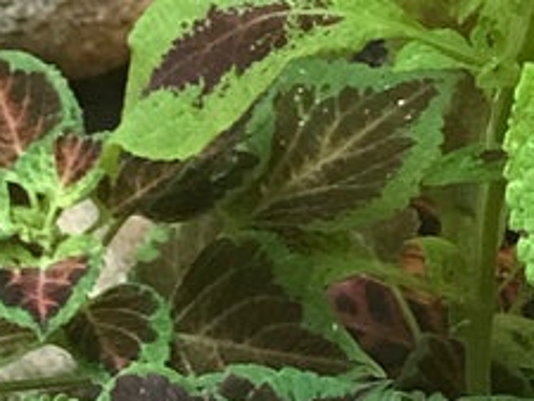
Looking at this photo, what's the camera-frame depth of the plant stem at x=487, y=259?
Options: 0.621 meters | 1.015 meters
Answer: 0.621 meters
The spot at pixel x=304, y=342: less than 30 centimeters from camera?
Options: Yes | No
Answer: No
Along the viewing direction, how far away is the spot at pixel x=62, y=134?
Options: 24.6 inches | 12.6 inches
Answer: 24.6 inches
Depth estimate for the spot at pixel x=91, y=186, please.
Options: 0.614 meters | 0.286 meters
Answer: 0.614 meters
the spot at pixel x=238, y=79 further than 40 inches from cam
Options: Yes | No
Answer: No
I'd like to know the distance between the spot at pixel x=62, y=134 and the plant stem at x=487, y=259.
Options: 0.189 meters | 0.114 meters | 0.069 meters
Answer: 0.114 meters
